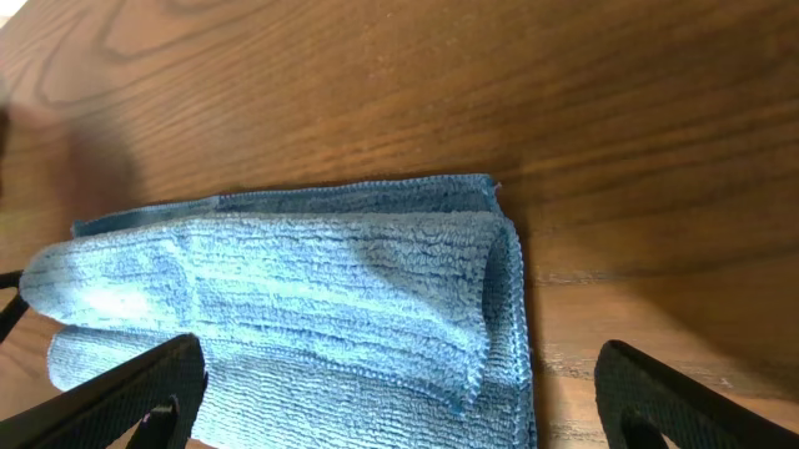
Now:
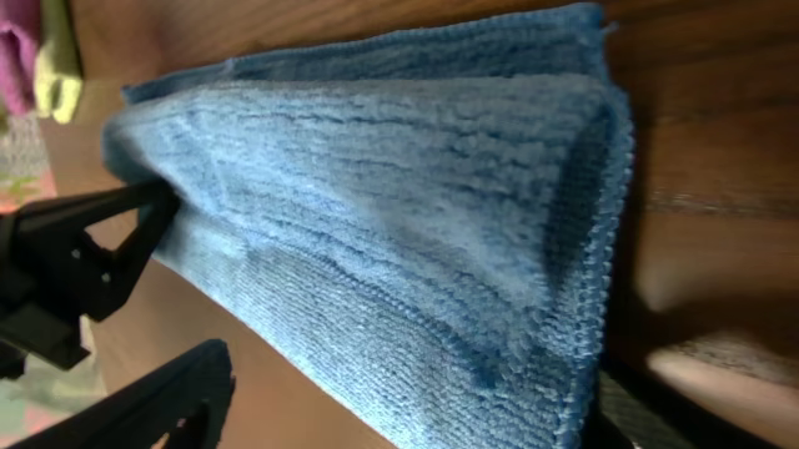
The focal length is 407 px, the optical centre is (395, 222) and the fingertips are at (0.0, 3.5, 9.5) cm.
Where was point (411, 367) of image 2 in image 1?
[399, 419]
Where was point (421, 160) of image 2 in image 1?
[405, 260]
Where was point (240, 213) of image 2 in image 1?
[213, 324]
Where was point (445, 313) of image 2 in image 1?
[419, 371]
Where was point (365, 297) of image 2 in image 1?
[345, 378]
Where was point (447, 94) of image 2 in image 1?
[415, 222]
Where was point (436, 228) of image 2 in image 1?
[410, 306]
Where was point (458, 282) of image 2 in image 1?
[426, 345]
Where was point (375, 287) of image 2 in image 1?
[355, 366]
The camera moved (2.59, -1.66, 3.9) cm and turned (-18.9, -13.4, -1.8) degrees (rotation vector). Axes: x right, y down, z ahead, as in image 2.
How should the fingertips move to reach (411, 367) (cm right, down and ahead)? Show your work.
In image 1: (399, 419)
Lens distortion: small
Corrected for the turn = (399, 419) rotated by (18.9, 13.4, 1.8) degrees = (488, 276)
Disparity in y = 276 - 367 = -91 px
Pixels from centre = 276 - 222 = 54 px
Depth = (focal length * move down - pixels from centre * move ahead) / disparity = (407 * (-1.66) - 54 * 3.9) / (-91) = (-675.62 - 210.6) / (-91) = -886.22 / (-91) = 9.7 cm
Right of the camera = (x - centre x) * depth / focal length = (411 - 395) * 9.7 / 407 = 0.4 cm
Down from the camera = (y - centre y) * depth / focal length = (367 - 222) * 9.7 / 407 = 3.5 cm
From the fingertips = (right, down, depth) - fingertips = (0.4, 3.5, 9.7) - (0.0, 3.5, 9.5) = (0.4, 0.0, 0.2) cm
Would closing now pinch that exact spot? yes
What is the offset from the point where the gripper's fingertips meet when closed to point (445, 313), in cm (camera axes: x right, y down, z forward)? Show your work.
In image 1: (419, 371)
Lens distortion: small
Corrected for the turn = (419, 371) rotated by (18.9, 13.4, 1.8) degrees = (511, 235)
Disparity in y = 235 - 313 = -78 px
Pixels from centre = 235 - 222 = 13 px
Depth = (focal length * move down - pixels from centre * move ahead) / disparity = (407 * (-1.66) - 13 * 3.9) / (-78) = (-675.62 - 50.7) / (-78) = -726.32 / (-78) = 9.3 cm
Right of the camera = (x - centre x) * depth / focal length = (445 - 395) * 9.3 / 407 = 1.1 cm
Down from the camera = (y - centre y) * depth / focal length = (313 - 222) * 9.3 / 407 = 2.1 cm
From the fingertips = (right, down, depth) - fingertips = (1.1, 2.1, 9.3) - (0.0, 3.5, 9.5) = (1.1, -1.4, -0.2) cm
Would closing now pinch that exact spot? maybe
